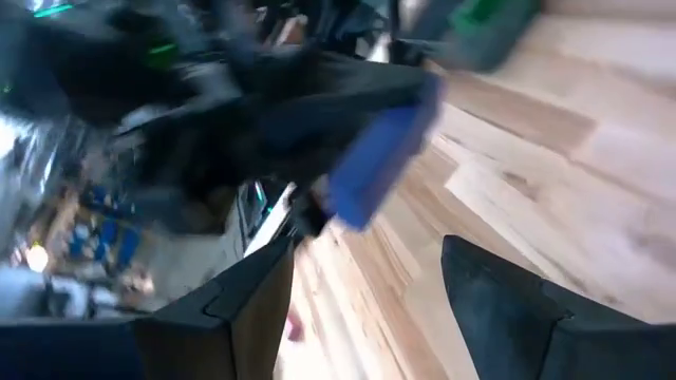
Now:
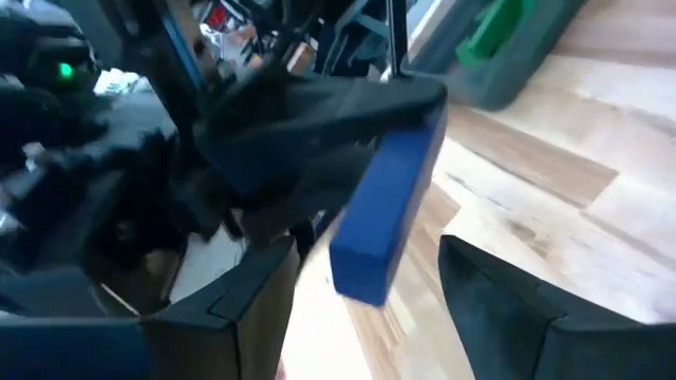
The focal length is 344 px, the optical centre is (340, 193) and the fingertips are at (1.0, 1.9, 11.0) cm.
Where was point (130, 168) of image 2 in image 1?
[206, 126]
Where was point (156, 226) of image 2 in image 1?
[223, 168]
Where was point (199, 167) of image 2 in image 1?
[251, 126]
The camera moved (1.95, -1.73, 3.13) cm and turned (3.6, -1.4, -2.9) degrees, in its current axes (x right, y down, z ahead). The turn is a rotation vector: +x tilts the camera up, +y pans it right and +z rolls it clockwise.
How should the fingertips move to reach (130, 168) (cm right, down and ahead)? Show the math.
Same point in image 1: (206, 126)
Lens distortion: small
With the camera's turn undone = (206, 126) rotated by (-3.6, 1.4, 2.9) degrees = (220, 142)
Parallax in x = 220 − 130 = 90 px
Pixels from centre = 220 − 340 = -120 px
Depth = (focal length × move right − pixels from centre × move ahead) ÷ parallax = (344 × 1.95 − (-120) × 3.13) ÷ 90 = (670.8 − (-375.6)) ÷ 90 = 1046.4 ÷ 90 = 11.6 cm
Right of the camera = (x − centre x) × depth ÷ focal length = (130 − 340) × 11.6 ÷ 344 = -7.1 cm
Down from the camera = (y − centre y) × depth ÷ focal length = (168 − 193) × 11.6 ÷ 344 = -0.8 cm
Offset = (right, down, depth) − fingertips = (-7.1, -0.8, 11.6) − (1.0, 1.9, 11.0) = (-8.1, -2.7, 0.6) cm
If I closed now, would that point be between the fingertips? no
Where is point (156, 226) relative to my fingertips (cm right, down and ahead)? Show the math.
Same point in image 1: (223, 168)
Lens distortion: small
With the camera's turn undone = (223, 168) rotated by (-3.6, 1.4, 2.9) degrees = (233, 184)
Parallax in x = 233 − 156 = 77 px
Pixels from centre = 233 − 340 = -107 px
Depth = (focal length × move right − pixels from centre × move ahead) ÷ parallax = (344 × 1.95 − (-107) × 3.13) ÷ 77 = (670.8 − (-334.91)) ÷ 77 = 1005.71 ÷ 77 = 13.1 cm
Right of the camera = (x − centre x) × depth ÷ focal length = (156 − 340) × 13.1 ÷ 344 = -7.0 cm
Down from the camera = (y − centre y) × depth ÷ focal length = (226 − 193) × 13.1 ÷ 344 = 1.3 cm
Offset = (right, down, depth) − fingertips = (-7.0, 1.3, 13.1) − (1.0, 1.9, 11.0) = (-8.0, -0.6, 2.1) cm
If I closed now, would that point be between the fingertips? no
